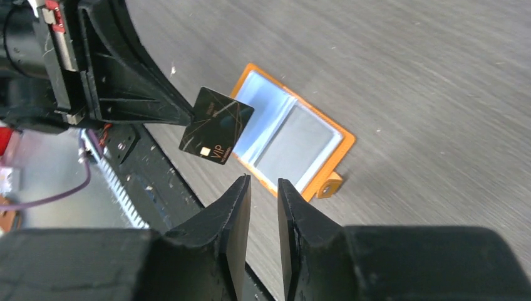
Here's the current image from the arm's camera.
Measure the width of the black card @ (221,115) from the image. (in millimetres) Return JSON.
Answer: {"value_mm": 46}
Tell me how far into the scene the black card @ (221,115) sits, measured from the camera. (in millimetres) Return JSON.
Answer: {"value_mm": 259}
